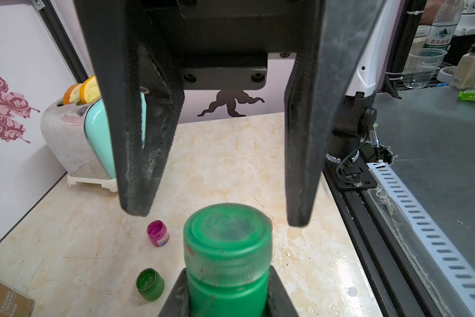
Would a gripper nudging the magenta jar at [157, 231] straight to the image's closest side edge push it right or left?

left

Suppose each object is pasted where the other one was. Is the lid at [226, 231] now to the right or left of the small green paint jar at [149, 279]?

left

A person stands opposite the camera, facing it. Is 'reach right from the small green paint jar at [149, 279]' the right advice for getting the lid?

no

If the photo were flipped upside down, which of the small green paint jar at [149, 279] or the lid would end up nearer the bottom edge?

the lid

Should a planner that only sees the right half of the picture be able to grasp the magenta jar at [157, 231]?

no

